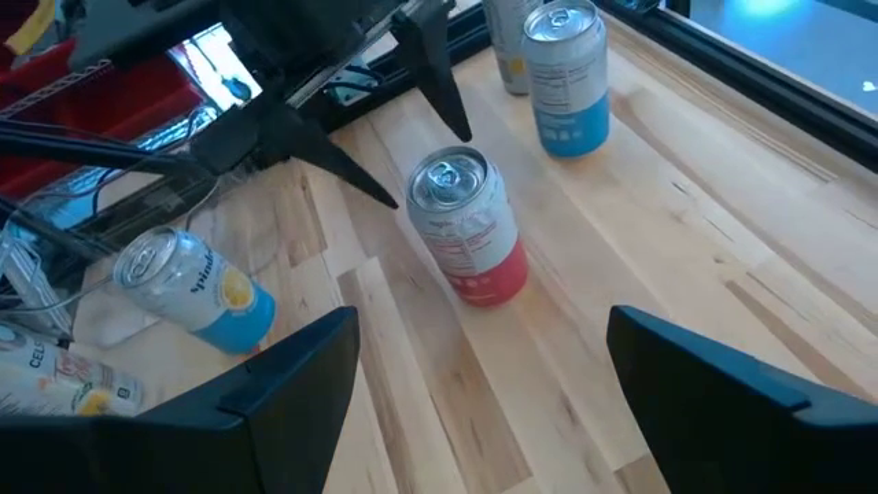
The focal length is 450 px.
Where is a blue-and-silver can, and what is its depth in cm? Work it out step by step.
Position in the image: (564, 76)
Edge pixels: (530, 80), (607, 77)
Size in pixels = sqrt((607 - 530)**2 + (80 - 77)**2) = 77 px
True size ~ 6.1 cm
Distance = focal length * true size / size in pixels = 450 * 6.1 / 77 = 35.6 cm
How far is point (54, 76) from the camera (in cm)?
178.8
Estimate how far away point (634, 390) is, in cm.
9.4
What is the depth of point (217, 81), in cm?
227.7
